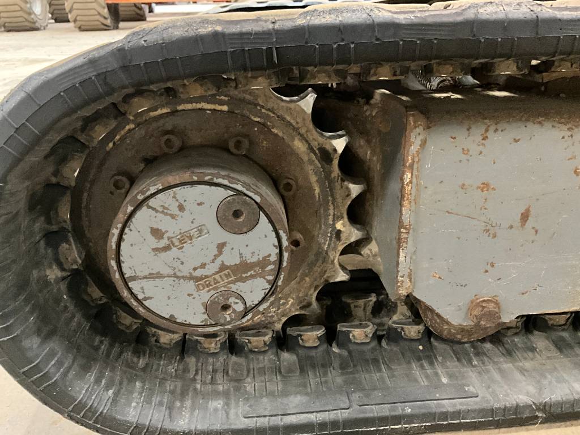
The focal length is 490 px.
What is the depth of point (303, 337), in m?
0.466
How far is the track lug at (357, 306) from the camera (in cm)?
53.1
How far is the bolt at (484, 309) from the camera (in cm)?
43.4
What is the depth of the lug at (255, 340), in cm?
46.8
